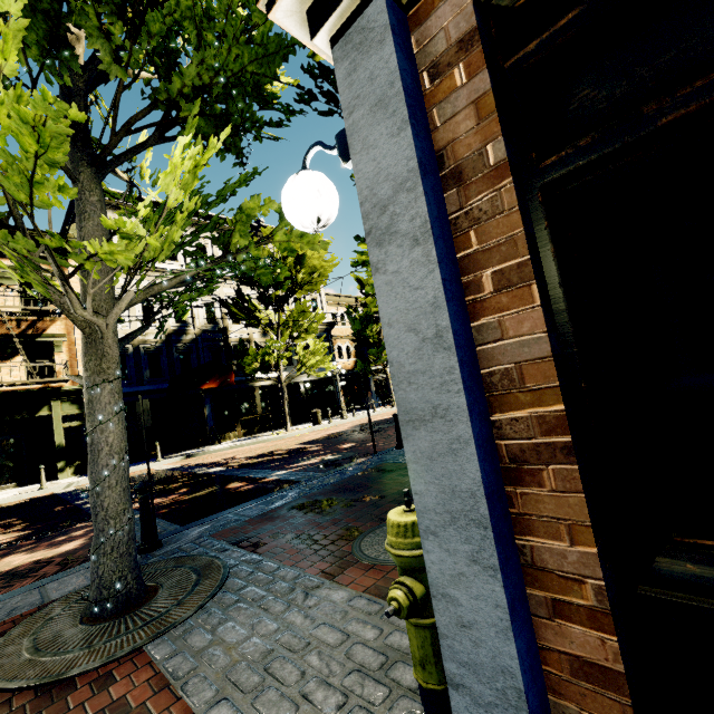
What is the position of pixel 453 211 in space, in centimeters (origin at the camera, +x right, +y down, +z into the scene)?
(37, -57, 139)

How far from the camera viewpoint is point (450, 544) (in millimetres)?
1292

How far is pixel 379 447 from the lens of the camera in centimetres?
1033

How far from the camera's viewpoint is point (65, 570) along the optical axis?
4.83 metres

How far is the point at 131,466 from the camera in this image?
1598cm

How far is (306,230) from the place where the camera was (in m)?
1.92

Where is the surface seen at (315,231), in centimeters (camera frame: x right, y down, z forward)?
(-23, -68, 195)

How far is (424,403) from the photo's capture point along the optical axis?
1337 millimetres

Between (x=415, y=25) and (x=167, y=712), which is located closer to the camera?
(x=415, y=25)

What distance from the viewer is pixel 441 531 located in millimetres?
1315

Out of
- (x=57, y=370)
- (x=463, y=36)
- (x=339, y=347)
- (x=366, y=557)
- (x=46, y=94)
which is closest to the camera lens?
(x=463, y=36)

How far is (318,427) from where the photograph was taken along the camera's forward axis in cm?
1994

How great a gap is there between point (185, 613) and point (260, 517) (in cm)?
241

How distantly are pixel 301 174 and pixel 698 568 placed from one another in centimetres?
217

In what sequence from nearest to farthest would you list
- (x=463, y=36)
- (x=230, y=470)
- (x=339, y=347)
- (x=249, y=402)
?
(x=463, y=36) → (x=230, y=470) → (x=249, y=402) → (x=339, y=347)

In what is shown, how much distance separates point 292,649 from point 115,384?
9.22 ft

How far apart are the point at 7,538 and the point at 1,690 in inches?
271

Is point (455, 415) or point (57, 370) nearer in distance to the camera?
point (455, 415)

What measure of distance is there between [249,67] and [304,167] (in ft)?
10.4

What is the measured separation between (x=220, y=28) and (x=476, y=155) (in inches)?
149

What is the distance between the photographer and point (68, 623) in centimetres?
313

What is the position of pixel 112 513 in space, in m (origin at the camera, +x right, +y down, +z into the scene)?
(-2.27, 1.45, 3.30)

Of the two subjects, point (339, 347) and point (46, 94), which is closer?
point (46, 94)
